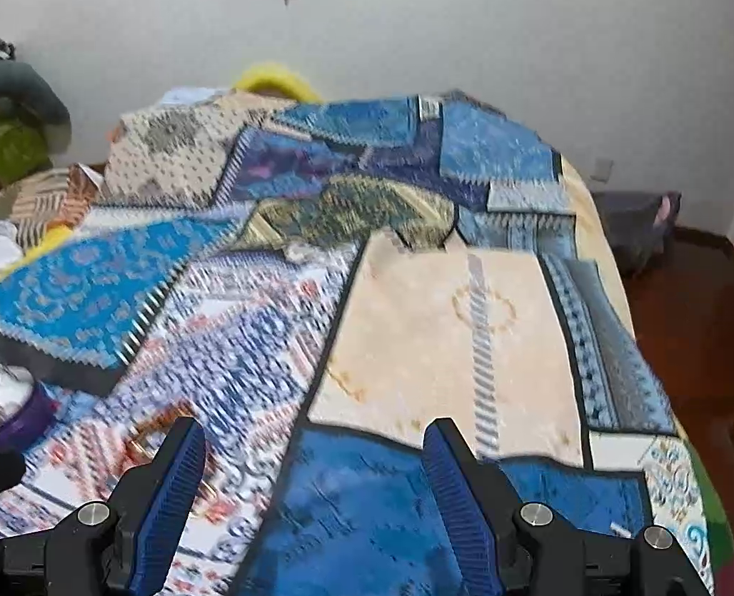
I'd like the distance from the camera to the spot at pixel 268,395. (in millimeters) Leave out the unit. 240
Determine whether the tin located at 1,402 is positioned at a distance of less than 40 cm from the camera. yes
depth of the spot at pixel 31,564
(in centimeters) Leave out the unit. 5.2
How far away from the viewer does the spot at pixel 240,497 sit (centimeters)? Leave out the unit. 18.8
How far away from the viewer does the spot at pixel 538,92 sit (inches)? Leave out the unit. 52.9
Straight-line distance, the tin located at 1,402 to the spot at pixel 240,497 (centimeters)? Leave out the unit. 21.2
